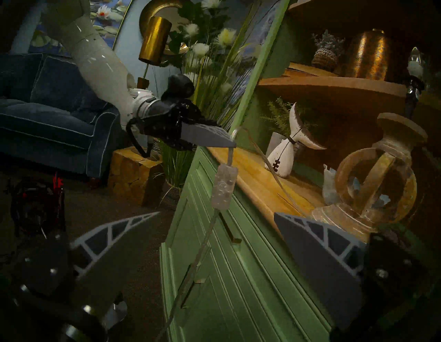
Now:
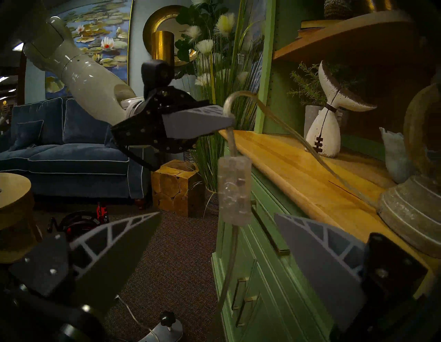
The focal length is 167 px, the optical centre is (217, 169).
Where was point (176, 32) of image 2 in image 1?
[174, 22]
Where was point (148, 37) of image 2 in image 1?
[146, 18]
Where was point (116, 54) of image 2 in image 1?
[108, 24]
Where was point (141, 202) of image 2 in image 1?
[95, 181]
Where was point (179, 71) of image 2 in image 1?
[166, 60]
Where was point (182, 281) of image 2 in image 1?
hidden
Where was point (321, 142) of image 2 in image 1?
[278, 164]
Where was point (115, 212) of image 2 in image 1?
[66, 186]
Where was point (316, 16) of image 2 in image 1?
[305, 58]
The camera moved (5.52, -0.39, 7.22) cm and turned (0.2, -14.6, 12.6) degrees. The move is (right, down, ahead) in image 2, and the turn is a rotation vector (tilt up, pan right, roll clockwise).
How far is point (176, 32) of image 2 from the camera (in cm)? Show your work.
Match in image 1: (174, 22)
Lens distortion: too large to triangulate
Depth by eye ≈ 172.2 cm
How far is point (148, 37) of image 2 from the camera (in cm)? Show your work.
Match in image 1: (146, 18)
Lens distortion: too large to triangulate
Depth by eye ≈ 169.7 cm
